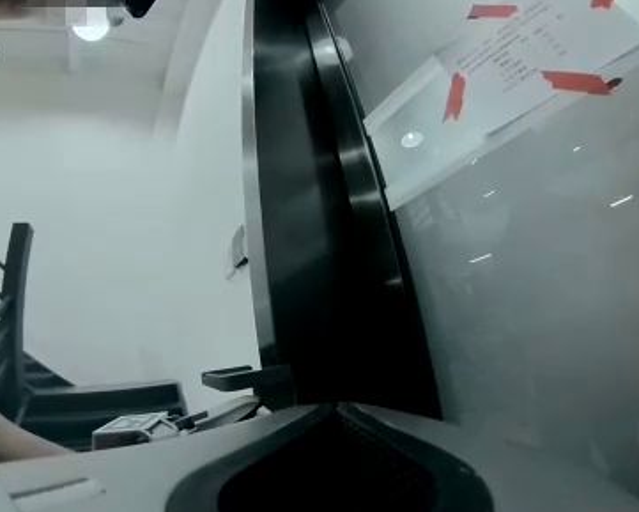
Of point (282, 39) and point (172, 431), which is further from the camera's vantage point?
point (282, 39)

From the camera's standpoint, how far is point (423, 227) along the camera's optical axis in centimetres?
44.5

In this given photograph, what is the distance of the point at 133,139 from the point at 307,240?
4.53 metres

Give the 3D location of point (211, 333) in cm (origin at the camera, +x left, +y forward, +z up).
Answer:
(41.3, 95.8, -29.2)

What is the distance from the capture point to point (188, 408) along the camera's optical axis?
1638mm

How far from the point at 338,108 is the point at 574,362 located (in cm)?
70.5

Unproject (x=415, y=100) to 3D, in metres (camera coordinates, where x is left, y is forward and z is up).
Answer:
(-0.181, 0.463, 0.305)

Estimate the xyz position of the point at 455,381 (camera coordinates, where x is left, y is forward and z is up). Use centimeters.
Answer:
(-22.0, 37.3, -20.3)

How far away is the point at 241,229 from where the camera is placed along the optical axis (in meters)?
0.65

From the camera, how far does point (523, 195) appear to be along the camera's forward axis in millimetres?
307

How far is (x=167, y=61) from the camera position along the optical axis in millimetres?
3859

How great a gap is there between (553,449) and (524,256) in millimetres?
272

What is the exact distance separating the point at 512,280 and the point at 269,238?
380 millimetres

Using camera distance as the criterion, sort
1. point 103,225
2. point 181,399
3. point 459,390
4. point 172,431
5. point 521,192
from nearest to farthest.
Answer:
point 172,431 → point 521,192 → point 459,390 → point 181,399 → point 103,225

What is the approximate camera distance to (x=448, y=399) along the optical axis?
380 mm

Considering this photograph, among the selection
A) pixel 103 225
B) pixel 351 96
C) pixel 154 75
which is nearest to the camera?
pixel 351 96

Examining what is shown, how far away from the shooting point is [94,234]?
284.9 centimetres

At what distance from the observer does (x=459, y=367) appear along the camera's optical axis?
371mm

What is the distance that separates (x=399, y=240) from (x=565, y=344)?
1.041 ft

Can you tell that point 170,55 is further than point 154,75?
No

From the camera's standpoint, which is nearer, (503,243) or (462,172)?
(503,243)

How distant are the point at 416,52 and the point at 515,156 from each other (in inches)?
12.69

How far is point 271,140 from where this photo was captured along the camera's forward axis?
1.755 ft
